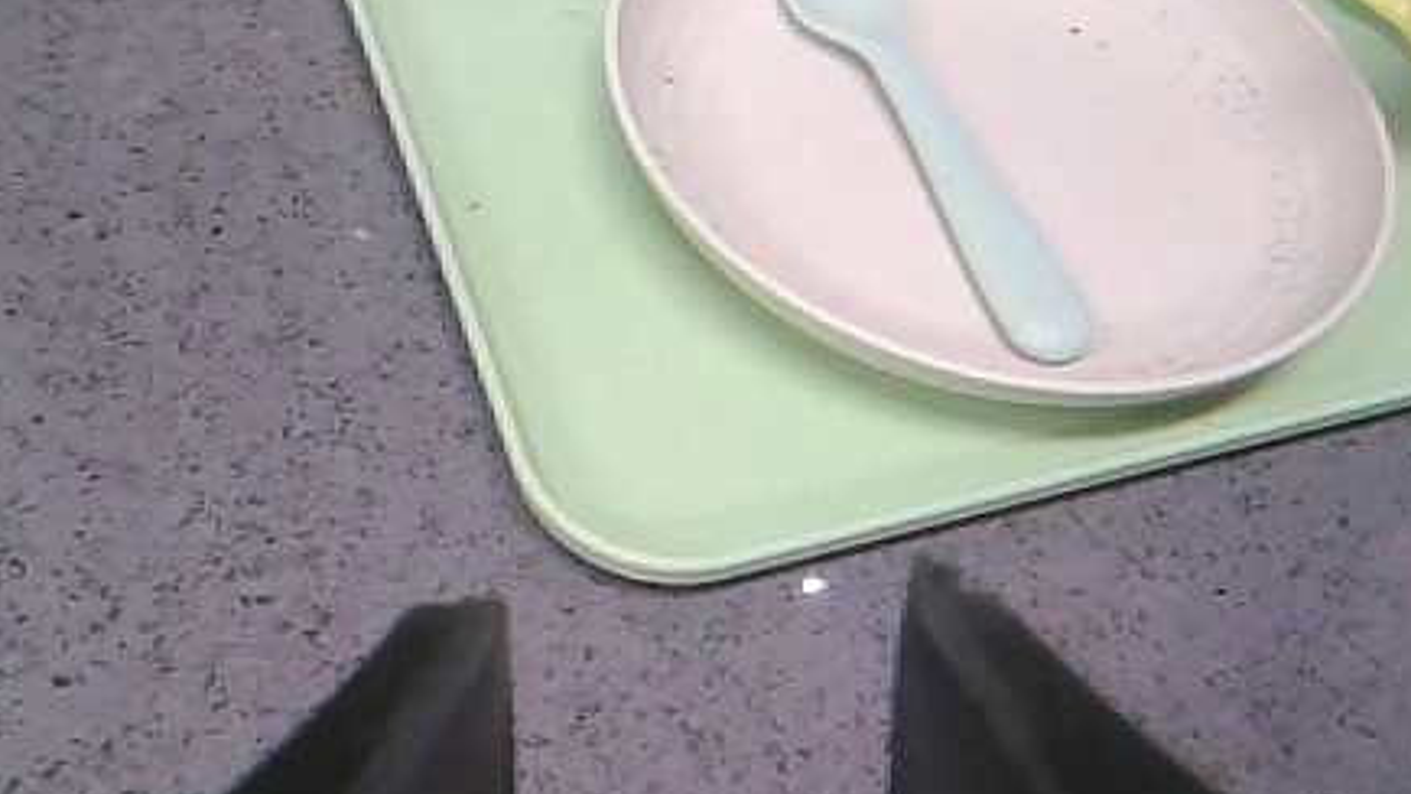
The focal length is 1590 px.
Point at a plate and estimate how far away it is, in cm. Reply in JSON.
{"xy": [1159, 99], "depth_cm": 43.4}
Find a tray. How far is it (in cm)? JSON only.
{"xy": [687, 434], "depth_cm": 34.6}
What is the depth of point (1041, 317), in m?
0.367
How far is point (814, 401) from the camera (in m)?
0.356
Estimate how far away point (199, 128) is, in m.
0.388
